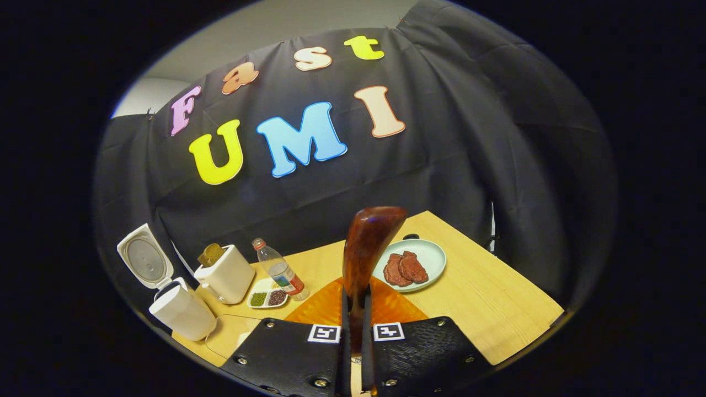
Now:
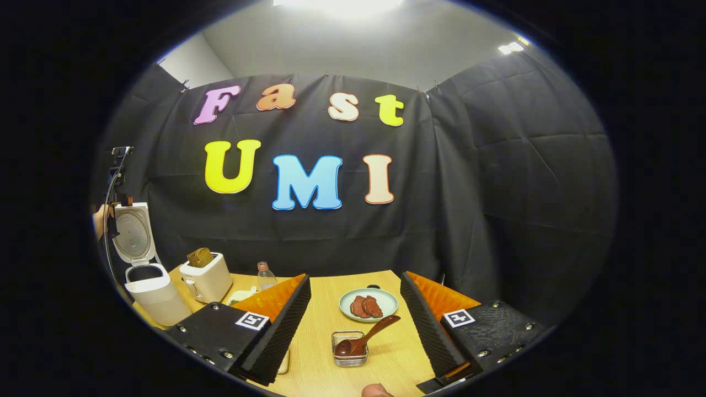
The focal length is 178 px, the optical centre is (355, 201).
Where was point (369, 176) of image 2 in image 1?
[367, 110]
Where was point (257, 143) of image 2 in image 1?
[235, 122]
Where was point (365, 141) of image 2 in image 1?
[349, 80]
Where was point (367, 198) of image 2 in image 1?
[374, 133]
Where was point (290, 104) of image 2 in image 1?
[254, 76]
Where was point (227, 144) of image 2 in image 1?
[208, 136]
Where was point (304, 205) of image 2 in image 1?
[306, 162]
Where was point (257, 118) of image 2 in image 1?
[227, 101]
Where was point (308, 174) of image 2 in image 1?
[298, 129]
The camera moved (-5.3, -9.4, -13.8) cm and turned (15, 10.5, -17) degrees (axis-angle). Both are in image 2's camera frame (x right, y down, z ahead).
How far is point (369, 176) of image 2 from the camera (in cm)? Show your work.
Match in image 1: (367, 110)
Lens distortion: too large to triangulate
Estimated depth: about 92.0 cm
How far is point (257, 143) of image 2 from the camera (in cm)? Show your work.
Match in image 1: (235, 122)
Lens distortion: too large to triangulate
Estimated depth: about 77.4 cm
